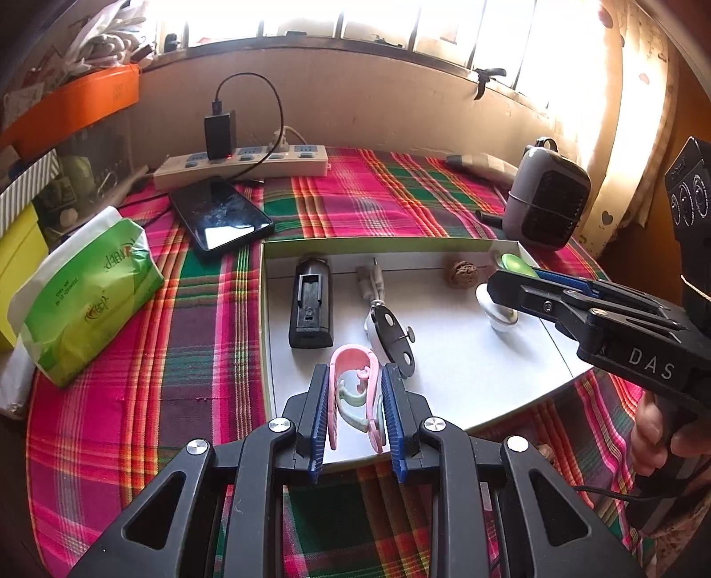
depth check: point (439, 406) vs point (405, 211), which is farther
point (405, 211)
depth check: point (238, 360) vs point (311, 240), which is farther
point (311, 240)
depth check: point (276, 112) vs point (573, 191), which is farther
point (276, 112)
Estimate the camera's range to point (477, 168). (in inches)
17.0
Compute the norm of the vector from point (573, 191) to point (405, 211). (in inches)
8.8
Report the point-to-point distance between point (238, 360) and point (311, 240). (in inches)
3.8
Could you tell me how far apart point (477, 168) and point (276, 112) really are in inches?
15.2
